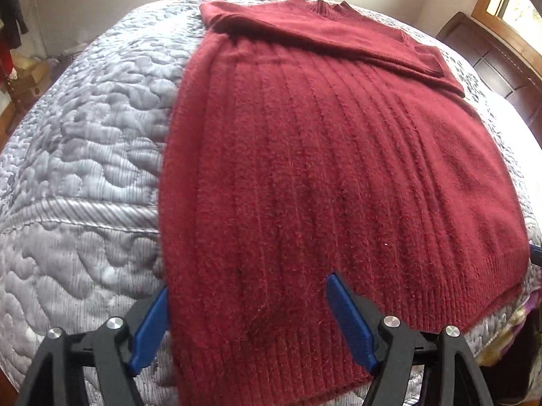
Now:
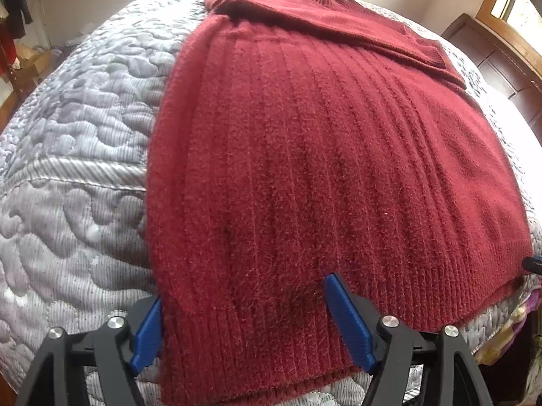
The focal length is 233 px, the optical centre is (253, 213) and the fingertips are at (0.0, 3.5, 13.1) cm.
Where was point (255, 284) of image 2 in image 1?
[266, 317]
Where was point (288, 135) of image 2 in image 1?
[293, 171]
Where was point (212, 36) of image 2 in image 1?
[212, 61]
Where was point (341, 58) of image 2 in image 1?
[342, 78]
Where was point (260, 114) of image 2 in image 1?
[265, 150]
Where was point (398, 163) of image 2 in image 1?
[398, 191]
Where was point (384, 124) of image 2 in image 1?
[385, 151]
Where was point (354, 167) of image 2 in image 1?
[357, 201]
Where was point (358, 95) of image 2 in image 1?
[360, 120]
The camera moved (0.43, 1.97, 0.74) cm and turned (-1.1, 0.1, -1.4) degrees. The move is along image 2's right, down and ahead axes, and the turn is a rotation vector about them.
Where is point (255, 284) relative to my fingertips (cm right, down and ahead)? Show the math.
Same point in image 1: (266, 317)
Lens distortion: too large to triangulate
Depth by eye ≈ 11.0 cm
Right of the camera = (x - centre x) × depth / focal length = (255 - 253) × 11.0 / 233 = 0.1 cm
Down from the camera = (y - centre y) × depth / focal length = (284 - 213) × 11.0 / 233 = 3.4 cm
Offset = (right, down, depth) - fingertips = (0.1, 3.4, 11.0) - (0.0, 3.5, 13.1) = (0.1, -0.1, -2.1) cm
Between the fingers? yes
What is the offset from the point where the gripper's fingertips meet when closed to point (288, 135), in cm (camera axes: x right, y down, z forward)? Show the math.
Same point in image 1: (293, 171)
Lens distortion: too large to triangulate
Depth by eye ≈ 13.9 cm
Right of the camera ≈ 2.2 cm
Down from the camera ≈ -4.9 cm
Offset = (right, down, depth) - fingertips = (2.2, -4.9, 13.9) - (0.0, 3.5, 13.1) = (2.2, -8.4, 0.8) cm
Between the fingers? no
